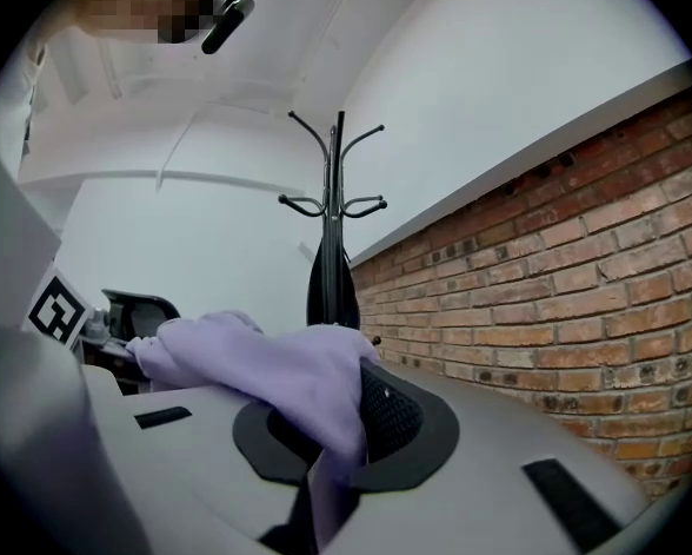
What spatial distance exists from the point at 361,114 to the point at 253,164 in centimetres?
95.9

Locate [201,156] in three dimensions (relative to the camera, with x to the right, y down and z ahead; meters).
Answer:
(-1.218, -1.011, 1.068)

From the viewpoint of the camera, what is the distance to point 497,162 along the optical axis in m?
0.291

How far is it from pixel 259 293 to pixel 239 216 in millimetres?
606

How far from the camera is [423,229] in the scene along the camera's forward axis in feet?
2.266

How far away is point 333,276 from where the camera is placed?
1.304 ft

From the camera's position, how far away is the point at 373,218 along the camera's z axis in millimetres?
776

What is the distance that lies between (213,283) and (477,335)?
4.586 feet

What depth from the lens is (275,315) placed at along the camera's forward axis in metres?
1.153

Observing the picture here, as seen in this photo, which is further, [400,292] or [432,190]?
[400,292]

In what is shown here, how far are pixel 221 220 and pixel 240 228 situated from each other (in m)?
0.153

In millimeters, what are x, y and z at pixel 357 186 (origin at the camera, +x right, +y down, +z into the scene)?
(64, -524, 955)

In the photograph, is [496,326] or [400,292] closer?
[496,326]

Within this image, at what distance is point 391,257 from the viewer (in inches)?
34.60

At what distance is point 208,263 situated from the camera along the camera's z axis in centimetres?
102.8

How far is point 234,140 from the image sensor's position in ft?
3.953

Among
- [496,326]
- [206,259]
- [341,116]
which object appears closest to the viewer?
[341,116]

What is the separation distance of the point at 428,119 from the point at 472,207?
0.357 meters

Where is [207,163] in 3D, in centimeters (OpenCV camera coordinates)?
(-114.3, -93.2, 108.7)

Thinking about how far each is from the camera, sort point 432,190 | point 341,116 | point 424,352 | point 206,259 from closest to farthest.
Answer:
point 341,116 → point 432,190 → point 424,352 → point 206,259

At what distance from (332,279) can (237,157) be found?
158.6cm

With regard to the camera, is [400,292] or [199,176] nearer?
[400,292]

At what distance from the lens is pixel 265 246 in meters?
1.222
